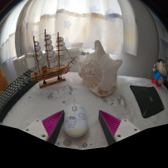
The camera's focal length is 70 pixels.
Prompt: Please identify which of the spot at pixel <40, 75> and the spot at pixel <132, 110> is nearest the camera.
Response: The spot at pixel <132, 110>.

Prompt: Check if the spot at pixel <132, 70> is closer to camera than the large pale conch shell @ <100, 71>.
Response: Nope.

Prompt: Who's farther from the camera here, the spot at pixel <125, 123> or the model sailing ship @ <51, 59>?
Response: The model sailing ship @ <51, 59>.

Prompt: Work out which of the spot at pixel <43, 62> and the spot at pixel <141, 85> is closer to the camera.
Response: The spot at pixel <43, 62>.

